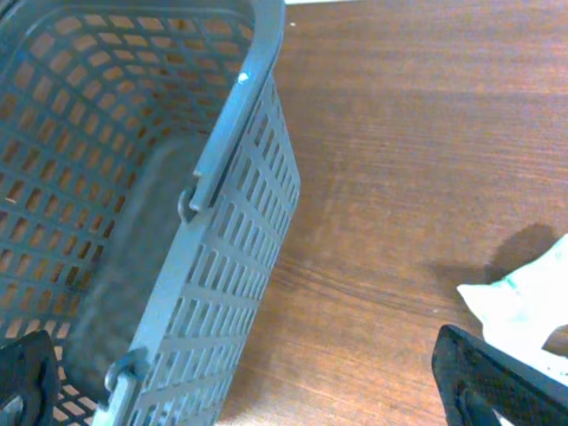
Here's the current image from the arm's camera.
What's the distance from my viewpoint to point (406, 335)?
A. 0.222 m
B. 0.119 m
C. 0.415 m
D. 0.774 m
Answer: C.
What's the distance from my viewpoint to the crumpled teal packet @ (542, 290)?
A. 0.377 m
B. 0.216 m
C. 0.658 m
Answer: A.
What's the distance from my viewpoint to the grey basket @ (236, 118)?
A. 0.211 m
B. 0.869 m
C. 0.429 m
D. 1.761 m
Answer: A.
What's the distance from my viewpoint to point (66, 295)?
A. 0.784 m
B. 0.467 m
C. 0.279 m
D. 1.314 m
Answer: B.
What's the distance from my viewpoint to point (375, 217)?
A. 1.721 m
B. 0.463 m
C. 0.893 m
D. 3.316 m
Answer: B.
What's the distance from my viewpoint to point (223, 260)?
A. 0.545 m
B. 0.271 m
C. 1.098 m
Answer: B.
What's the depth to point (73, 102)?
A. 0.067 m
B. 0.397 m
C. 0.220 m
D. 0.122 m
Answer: B.
